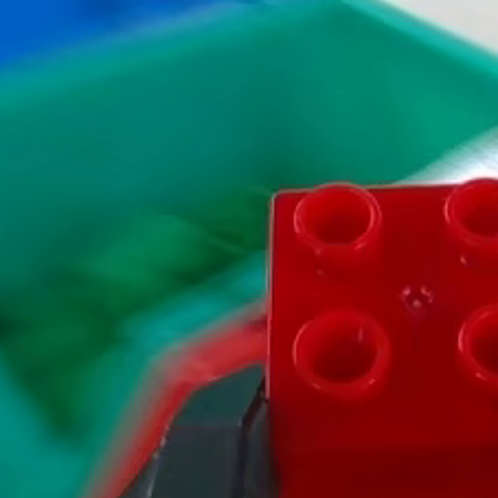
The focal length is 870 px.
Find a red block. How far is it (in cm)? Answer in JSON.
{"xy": [424, 345], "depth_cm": 8.8}
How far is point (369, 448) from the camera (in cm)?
8.4
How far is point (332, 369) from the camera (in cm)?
8.8
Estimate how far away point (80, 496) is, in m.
0.17
